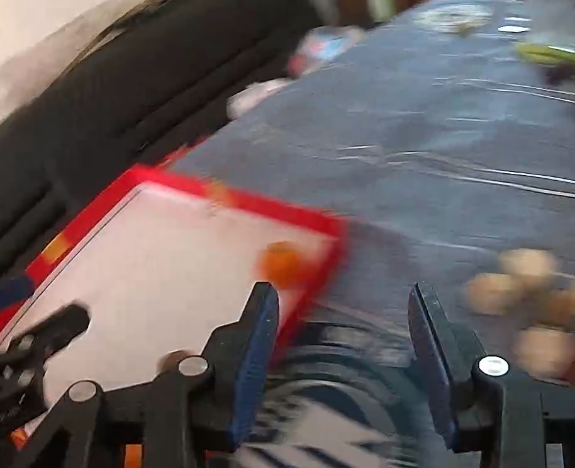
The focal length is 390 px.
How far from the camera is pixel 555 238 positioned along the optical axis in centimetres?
20.9

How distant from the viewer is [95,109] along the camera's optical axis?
91.0 cm

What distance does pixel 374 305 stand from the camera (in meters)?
0.232

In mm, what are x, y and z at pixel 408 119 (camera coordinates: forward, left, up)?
(357, -118, 112)

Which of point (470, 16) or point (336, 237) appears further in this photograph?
point (470, 16)

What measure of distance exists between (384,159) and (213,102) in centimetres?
85.9

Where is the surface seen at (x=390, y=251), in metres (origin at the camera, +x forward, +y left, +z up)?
(0.256, -0.069, -0.013)

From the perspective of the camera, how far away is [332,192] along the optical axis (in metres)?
0.319

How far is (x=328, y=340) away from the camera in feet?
0.745

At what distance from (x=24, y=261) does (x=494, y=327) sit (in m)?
1.017

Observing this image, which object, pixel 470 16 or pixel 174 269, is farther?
pixel 470 16

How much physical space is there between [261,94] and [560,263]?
862mm

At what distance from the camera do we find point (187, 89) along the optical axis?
103.5 cm

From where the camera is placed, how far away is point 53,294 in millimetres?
326

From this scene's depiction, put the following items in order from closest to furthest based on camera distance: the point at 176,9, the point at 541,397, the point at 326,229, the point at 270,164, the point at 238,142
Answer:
the point at 541,397 → the point at 326,229 → the point at 270,164 → the point at 238,142 → the point at 176,9

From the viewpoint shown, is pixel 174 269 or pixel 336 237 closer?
pixel 336 237

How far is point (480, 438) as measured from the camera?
0.210 ft

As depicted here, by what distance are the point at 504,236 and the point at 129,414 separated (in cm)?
23.9

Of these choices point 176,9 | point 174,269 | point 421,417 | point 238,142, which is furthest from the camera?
point 176,9

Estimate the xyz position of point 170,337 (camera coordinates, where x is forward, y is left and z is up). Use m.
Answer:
(0.257, 0.083, -0.073)

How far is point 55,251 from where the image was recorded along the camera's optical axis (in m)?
0.340

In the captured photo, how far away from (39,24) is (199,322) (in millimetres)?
1168

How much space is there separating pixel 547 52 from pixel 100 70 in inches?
40.74
